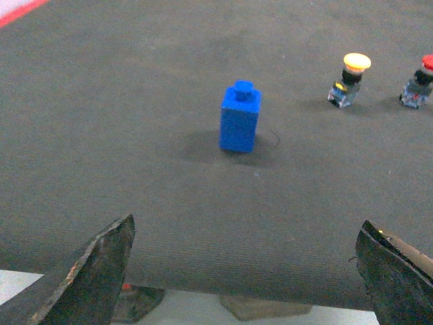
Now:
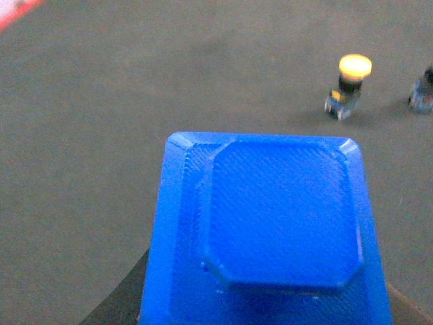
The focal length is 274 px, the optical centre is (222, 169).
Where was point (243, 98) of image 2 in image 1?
[257, 85]
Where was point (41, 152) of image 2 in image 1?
[78, 113]
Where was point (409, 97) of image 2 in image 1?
[400, 96]
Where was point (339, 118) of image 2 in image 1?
[340, 106]
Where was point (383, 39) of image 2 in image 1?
[380, 49]
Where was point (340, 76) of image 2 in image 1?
[344, 69]
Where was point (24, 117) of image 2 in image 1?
[59, 84]
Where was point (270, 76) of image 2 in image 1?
[281, 70]
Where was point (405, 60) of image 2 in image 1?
[398, 67]
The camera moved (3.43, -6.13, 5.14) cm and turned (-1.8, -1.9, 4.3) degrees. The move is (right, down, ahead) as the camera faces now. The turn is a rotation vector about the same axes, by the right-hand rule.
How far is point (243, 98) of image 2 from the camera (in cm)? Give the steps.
Match in image 1: (257, 85)
Lens distortion: small
With the camera's turn undone = (257, 85) rotated by (1.8, 1.9, -4.3) degrees = (260, 72)
Disparity in y = 72 - 98 = -26 px
Pixels from centre = 72 - 169 = -97 px
Depth = (focal length * move down - pixels from centre * move ahead) / disparity = (274 * (-6.13) - (-97) * 5.14) / (-26) = (-1679.62 - (-498.58)) / (-26) = -1181.04 / (-26) = 45.4 cm
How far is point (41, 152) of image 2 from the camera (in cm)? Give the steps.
Match in image 1: (78, 113)
Lens distortion: small
With the camera's turn undone = (78, 113) rotated by (1.8, 1.9, -4.3) degrees = (84, 116)
Disparity in x = 84 - 41 = 43 px
Pixels from centre = 84 - 222 = -138 px
Depth = (focal length * move right - pixels from centre * move ahead) / disparity = (274 * 3.43 - (-138) * 5.14) / 43 = (939.82 - (-709.32)) / 43 = 1649.14 / 43 = 38.4 cm
